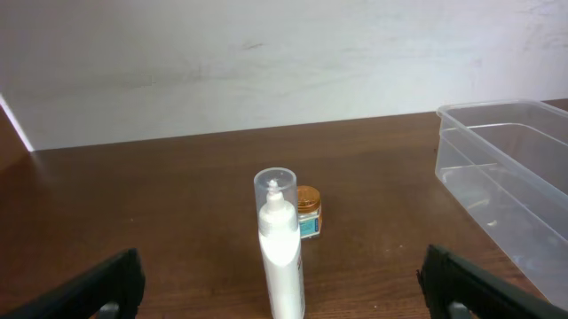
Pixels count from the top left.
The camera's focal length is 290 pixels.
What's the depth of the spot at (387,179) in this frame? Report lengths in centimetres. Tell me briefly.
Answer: Somewhere near 43 cm.
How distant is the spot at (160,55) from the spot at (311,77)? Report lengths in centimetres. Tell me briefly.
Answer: 30 cm
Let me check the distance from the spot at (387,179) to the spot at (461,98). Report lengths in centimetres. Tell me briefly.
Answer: My estimate is 34 cm.
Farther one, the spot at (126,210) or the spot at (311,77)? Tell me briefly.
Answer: It would be the spot at (311,77).
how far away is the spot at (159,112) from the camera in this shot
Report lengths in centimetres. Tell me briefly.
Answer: It's 61 cm away.
